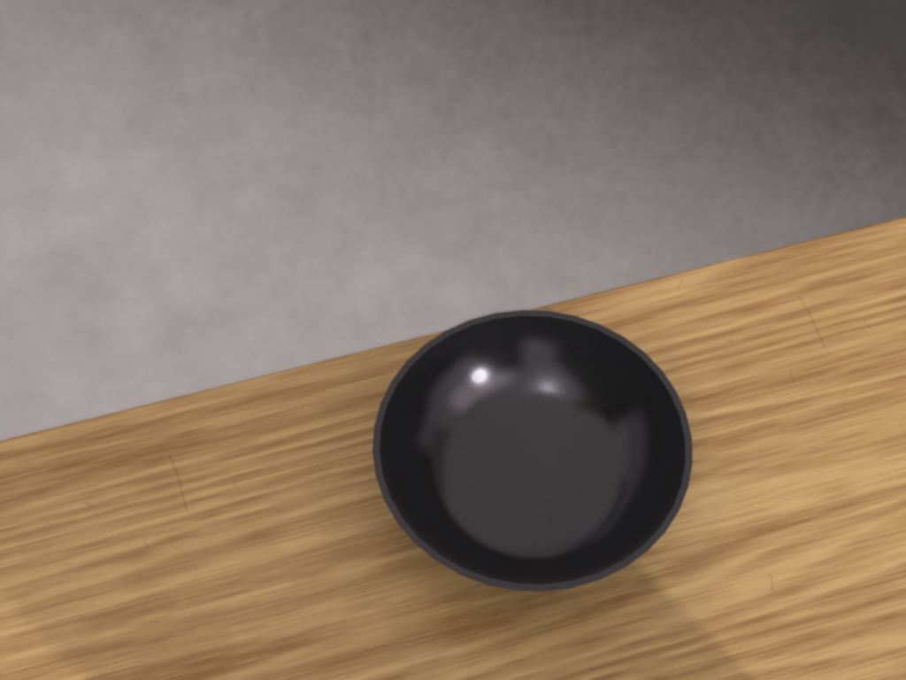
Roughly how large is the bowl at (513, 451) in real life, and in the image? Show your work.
Actual span ≈ 13.4 cm
Endpoints: (372, 451), (691, 451)
Span in pixels = 691 − 372 = 319 px
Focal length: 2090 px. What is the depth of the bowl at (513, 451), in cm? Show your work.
Depth = focal length × actual span ÷ span in pixels = 2090 × 13.4 ÷ 319 = 87.8 cm
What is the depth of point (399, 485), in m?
0.888
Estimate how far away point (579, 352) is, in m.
0.922
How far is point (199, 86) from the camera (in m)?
2.219
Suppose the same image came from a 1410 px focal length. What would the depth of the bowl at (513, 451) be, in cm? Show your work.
Depth = focal length × actual span ÷ span in pixels = 1410 × 13.4 ÷ 319 = 59.2 cm
